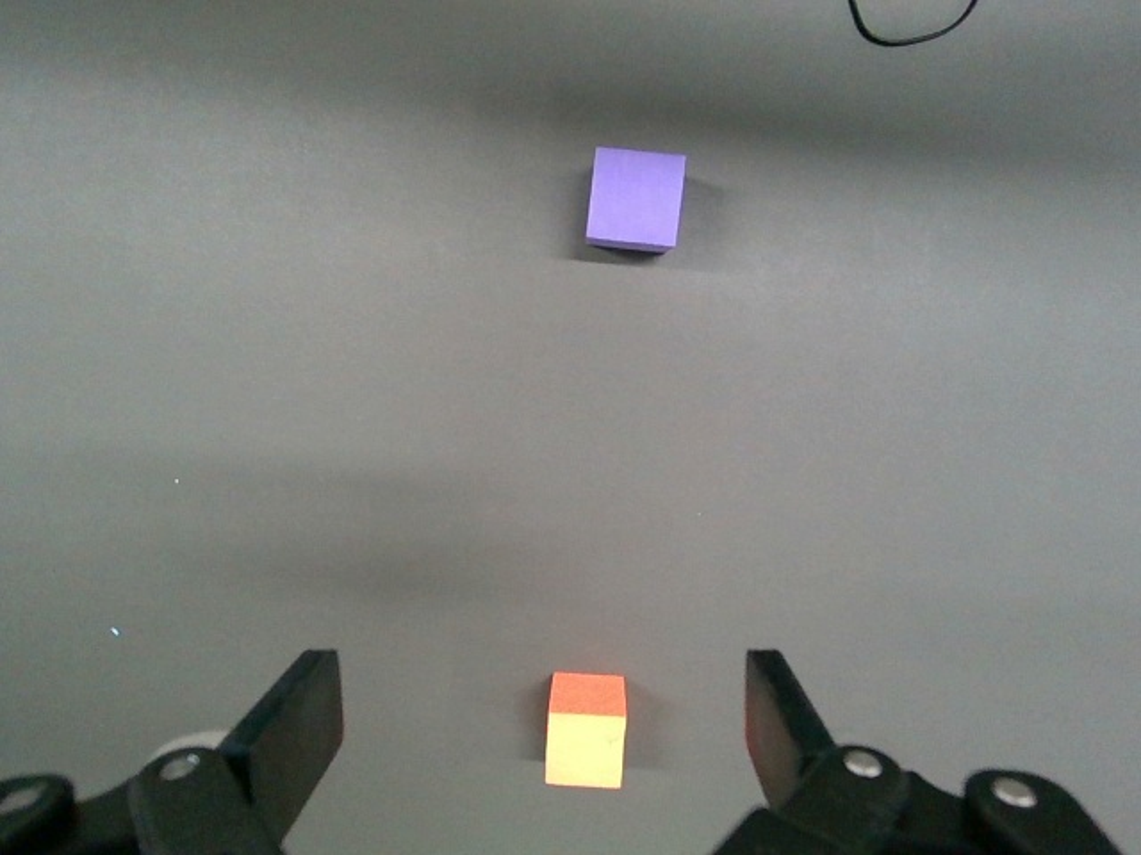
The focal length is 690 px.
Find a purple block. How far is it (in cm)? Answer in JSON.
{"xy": [635, 187], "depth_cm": 46.2}
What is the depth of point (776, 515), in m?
0.557
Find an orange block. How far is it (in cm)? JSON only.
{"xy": [589, 702], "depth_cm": 54.2}
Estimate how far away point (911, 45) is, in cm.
49.8
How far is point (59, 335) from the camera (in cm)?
54.6
